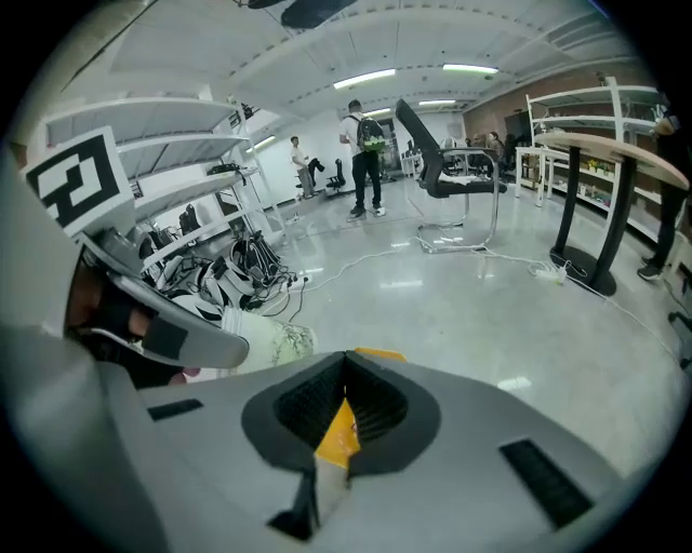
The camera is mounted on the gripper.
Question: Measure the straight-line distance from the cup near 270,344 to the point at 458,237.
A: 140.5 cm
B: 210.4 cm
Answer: A

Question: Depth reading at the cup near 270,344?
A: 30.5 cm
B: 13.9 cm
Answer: B

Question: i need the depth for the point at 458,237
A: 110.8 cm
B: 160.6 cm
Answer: A

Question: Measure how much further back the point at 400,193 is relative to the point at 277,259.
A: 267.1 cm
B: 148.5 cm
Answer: B

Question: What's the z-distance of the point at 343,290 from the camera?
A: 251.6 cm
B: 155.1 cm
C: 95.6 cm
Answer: C

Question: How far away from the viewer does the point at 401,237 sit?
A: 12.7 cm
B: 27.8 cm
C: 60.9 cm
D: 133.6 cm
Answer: D

